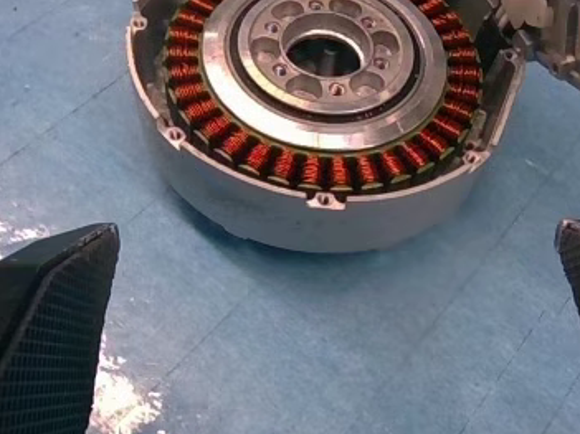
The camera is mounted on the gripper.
Prompt: Where along the depth axis is the surface at x=60, y=426, counting from the camera in millimetres? A rough figure will do. Return JSON.
Response: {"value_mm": 78}

Prompt: Could you figure out which of the surface at x=75, y=367 and the surface at x=407, y=259 is farther away? Return JSON.
Response: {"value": "surface at x=407, y=259"}

Prompt: distance camera the surface at x=86, y=182
I need it in millimetres. A rough figure will do. Return JSON.
Response: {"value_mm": 179}

Prompt: What's the camera's distance to the surface at x=197, y=223 in millimetres? A rough figure will do. Return JSON.
Response: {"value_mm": 179}

Prompt: What's the distance to the surface at x=197, y=116 from the camera position in millimetres? A rough figure will do. Return JSON.
Response: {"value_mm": 163}

Prompt: From where this photo was taken, how far away is the surface at x=342, y=152 in millimetres? A rough figure will do. Return JSON.
Response: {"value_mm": 164}

